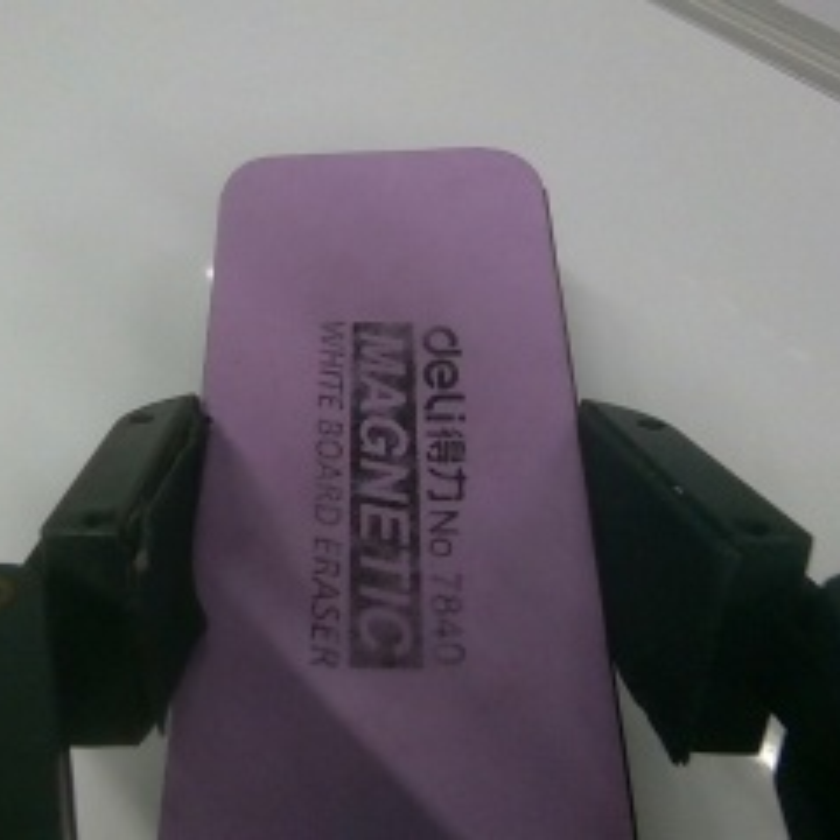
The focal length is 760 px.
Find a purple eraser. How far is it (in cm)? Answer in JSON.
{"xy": [397, 698], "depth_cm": 7.6}
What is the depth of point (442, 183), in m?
0.10
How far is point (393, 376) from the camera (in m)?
0.09
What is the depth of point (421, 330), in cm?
9.1
